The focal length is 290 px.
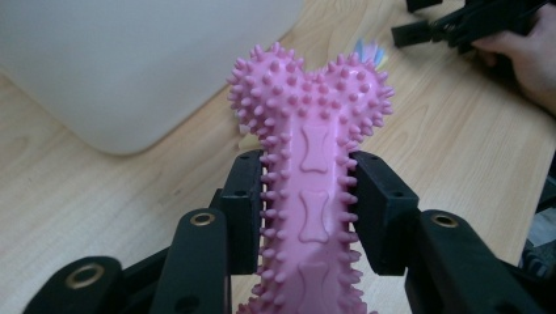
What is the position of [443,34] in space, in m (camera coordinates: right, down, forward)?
(0.165, -0.122, 0.281)

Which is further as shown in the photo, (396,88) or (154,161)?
(396,88)

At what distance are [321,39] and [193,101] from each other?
172mm

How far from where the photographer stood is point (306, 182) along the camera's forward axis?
0.085 metres

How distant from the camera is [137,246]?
0.197m

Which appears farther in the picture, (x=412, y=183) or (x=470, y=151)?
(x=470, y=151)

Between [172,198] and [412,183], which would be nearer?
[172,198]

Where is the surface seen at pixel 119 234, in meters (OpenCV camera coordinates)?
(-0.111, 0.054, 0.198)

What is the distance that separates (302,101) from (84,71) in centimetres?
11.7

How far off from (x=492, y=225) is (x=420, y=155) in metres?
0.087

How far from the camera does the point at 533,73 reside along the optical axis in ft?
0.937

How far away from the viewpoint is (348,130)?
9.5 centimetres

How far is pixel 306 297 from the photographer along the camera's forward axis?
76 mm

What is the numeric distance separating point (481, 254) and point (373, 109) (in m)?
0.055

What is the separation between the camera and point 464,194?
263mm

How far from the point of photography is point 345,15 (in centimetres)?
34.4

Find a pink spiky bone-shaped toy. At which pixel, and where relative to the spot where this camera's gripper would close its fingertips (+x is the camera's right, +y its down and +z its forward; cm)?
(312, 162), offset (0.1, -0.6, -2.7)

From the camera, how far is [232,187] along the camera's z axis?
0.261 feet
